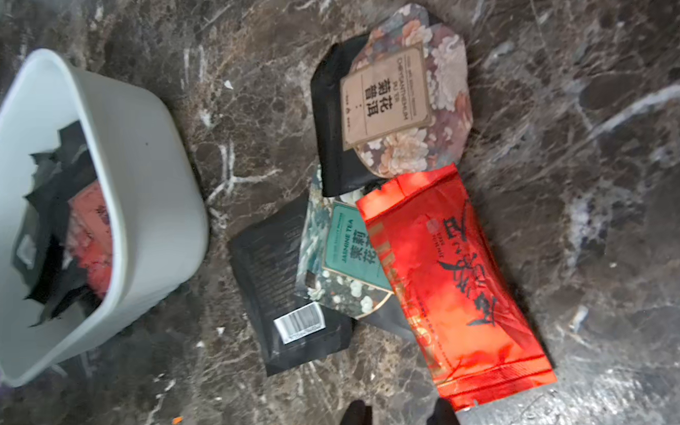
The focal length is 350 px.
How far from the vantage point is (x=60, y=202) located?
0.29m

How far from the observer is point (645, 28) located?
0.378 feet

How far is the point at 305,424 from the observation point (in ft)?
0.75

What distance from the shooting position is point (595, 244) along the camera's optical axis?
0.13 metres

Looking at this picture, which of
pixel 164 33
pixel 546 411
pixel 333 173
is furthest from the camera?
pixel 164 33

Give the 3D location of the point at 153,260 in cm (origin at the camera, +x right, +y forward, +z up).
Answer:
(-11.0, 23.1, -2.7)

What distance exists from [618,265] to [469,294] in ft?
0.20

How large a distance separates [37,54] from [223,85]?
0.11 metres

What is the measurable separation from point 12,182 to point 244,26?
0.839 ft

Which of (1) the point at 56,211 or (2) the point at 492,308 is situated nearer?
(2) the point at 492,308

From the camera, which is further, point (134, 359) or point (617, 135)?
point (134, 359)

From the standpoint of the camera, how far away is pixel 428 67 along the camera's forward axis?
0.16 metres

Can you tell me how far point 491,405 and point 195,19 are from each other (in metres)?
0.30

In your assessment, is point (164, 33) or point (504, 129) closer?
point (504, 129)

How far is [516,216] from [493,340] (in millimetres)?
53

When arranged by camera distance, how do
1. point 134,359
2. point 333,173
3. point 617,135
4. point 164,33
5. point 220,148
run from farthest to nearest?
point 134,359
point 164,33
point 220,148
point 333,173
point 617,135

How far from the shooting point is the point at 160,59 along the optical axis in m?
0.29

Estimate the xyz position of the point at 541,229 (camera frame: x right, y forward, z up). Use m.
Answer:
(0.089, 0.142, -0.007)

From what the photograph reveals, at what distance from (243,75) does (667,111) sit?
0.753 ft

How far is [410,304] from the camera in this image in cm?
16.7

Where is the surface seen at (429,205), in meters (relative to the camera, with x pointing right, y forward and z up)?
(0.043, 0.161, 0.003)

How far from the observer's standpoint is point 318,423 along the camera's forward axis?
8.78 inches

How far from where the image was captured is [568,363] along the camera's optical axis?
13.8 centimetres
